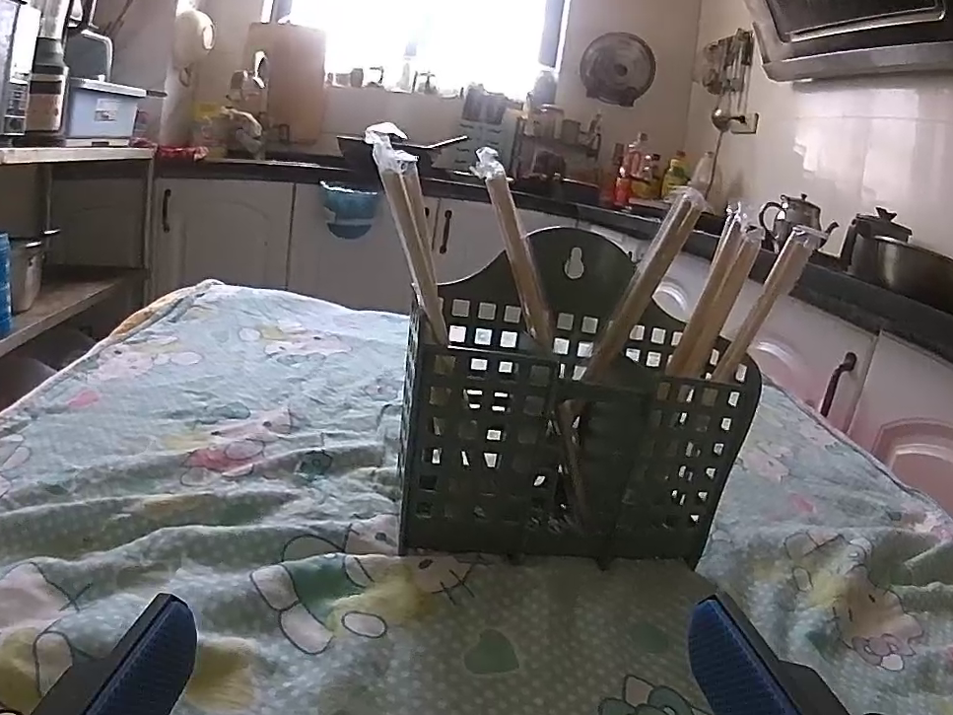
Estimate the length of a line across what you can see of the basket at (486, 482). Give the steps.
True span: about 17.5 cm
Edge pixels: (572, 555), (593, 232)
Span in the image = sqrt((593 - 572)^2 + (555 - 232)^2) = 324 px
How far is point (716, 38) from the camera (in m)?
1.757
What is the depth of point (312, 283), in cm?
168.7
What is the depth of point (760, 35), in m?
1.336
